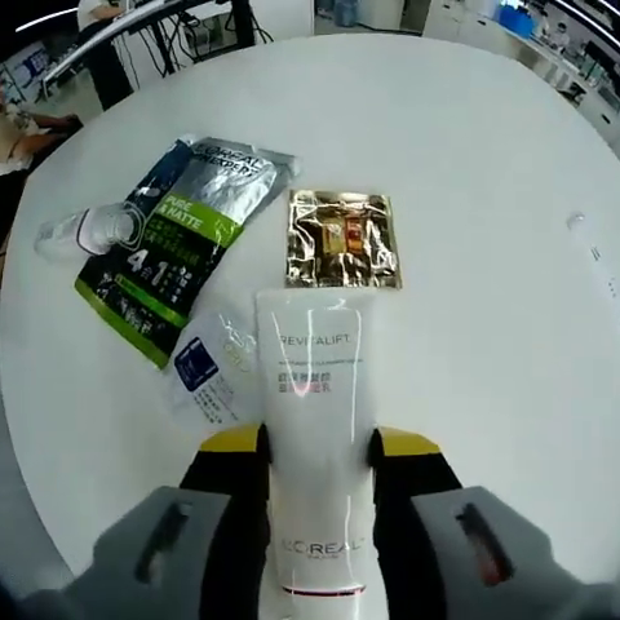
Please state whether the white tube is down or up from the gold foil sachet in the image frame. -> Down.
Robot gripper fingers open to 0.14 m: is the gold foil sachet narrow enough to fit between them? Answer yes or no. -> Yes.
